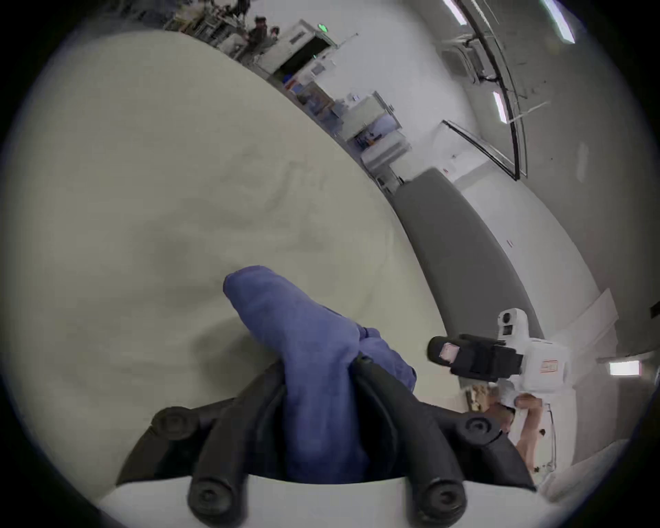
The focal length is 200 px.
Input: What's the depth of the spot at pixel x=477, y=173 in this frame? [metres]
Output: The camera is 6.020 m from the spot at pixel x=477, y=173.
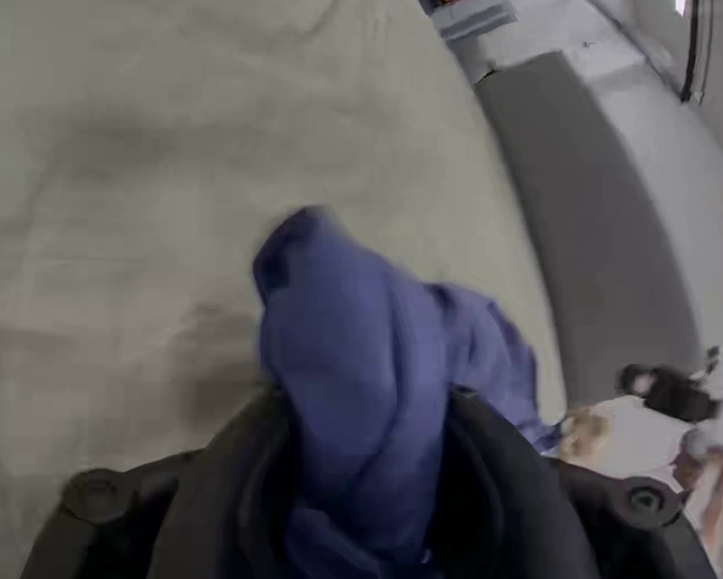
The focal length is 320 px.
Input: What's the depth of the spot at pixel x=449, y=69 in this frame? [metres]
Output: The camera is 0.926 m from the spot at pixel x=449, y=69.
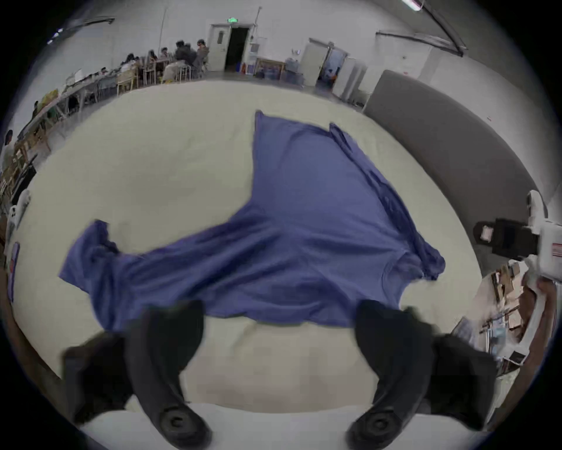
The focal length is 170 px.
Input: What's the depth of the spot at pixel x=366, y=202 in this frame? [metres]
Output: The camera is 0.310 m from the spot at pixel x=366, y=202.
